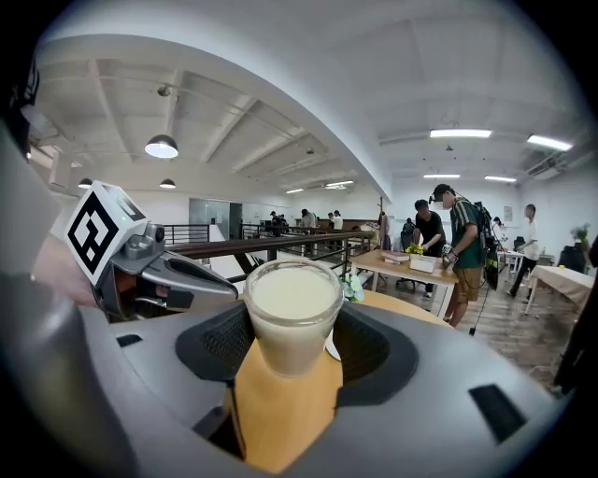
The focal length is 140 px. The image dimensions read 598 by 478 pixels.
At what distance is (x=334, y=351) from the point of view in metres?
0.319

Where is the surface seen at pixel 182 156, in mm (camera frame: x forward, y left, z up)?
(4013, 4276, 2993)

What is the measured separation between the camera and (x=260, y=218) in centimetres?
655.4

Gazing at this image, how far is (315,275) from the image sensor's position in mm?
83

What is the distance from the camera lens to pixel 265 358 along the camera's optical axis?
0.087 metres

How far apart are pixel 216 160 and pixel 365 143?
5.283 m

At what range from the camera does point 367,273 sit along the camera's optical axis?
2.763m

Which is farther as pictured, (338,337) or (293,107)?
(293,107)

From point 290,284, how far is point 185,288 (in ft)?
0.332

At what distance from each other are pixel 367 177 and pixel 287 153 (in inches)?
113.14

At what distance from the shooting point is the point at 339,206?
20.888 feet

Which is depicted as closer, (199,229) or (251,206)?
(199,229)

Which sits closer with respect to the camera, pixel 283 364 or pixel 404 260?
pixel 283 364

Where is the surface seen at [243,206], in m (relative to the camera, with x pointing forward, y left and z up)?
(6.306, 2.511, 1.383)

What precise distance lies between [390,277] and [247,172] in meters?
6.412

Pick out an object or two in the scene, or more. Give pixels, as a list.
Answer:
- clear glass cup [291, 313]

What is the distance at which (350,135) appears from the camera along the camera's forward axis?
5.762 feet

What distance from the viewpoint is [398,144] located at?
289.8 cm
